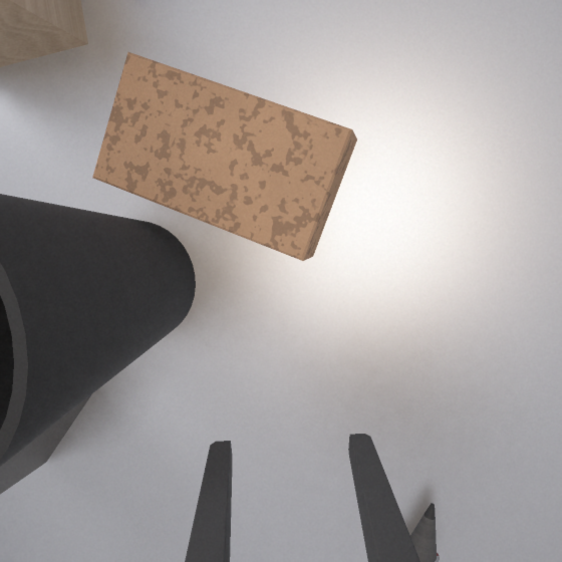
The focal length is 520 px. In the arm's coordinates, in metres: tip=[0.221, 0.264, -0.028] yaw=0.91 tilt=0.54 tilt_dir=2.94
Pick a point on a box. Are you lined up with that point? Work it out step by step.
Box: pixel (224, 156)
Going straight down, the gripper lands at: (326, 369)
Gap right in the image ≈ -0.029 m
Gap up in the image ≈ 0.079 m
Image right, in the arm's axes = (cos(yaw), sin(yaw)) = (cos(0.91), sin(0.91)) = (0.614, 0.790)
Image up, in the arm's axes = (-sin(yaw), cos(yaw)) = (-0.790, 0.614)
Move = gap right × image right + gap up × image up = -0.029 × (0.614, 0.790) + 0.079 × (-0.790, 0.614) = (-0.080, 0.026) m
New position = tip + move = (0.221, 0.264) + (-0.080, 0.026) = (0.141, 0.290) m
Length of the move = √((-0.080)² + 0.026²) = 0.084 m
Lined up (within 0.02 m)? 0.084 ≥ 0.02, so no
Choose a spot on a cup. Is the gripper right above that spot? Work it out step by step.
Cup: pixel (77, 307)
Going straight down, the gripper lands at: (326, 369)
Gap right in the image ≈ -0.043 m
Gap up in the image ≈ 0.039 m
Image right, in the arm's axes = (cos(yaw), sin(yaw)) = (cos(0.91), sin(0.91)) = (0.614, 0.790)
Image up, in the arm's axes = (-sin(yaw), cos(yaw)) = (-0.790, 0.614)
Move = gap right × image right + gap up × image up = -0.043 × (0.614, 0.790) + 0.039 × (-0.790, 0.614) = (-0.057, -0.010) m
New position = tip + move = (0.221, 0.264) + (-0.057, -0.010) = (0.164, 0.254) m
Length of the move = √((-0.057)² + (-0.010)²) = 0.058 m
Lined up (within 0.02 m)? 0.058 ≥ 0.02, so no
